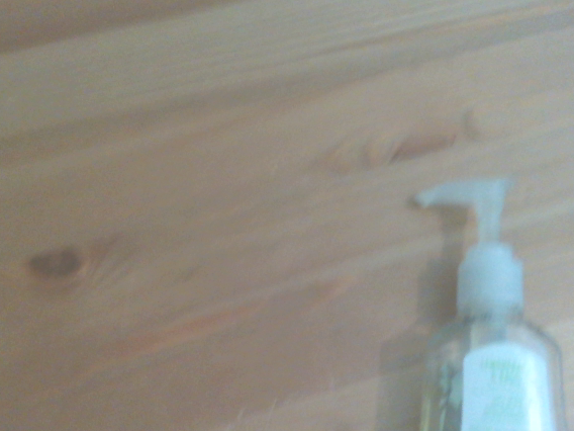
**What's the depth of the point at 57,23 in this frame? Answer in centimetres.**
30.0 cm.

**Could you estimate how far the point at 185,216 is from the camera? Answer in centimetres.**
The depth is 26.4 cm.

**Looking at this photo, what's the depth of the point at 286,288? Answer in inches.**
The depth is 10.0 in.

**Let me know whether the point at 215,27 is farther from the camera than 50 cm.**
no

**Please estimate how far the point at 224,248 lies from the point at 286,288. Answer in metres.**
They're about 0.032 m apart.

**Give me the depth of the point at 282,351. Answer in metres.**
Looks like 0.244 m.

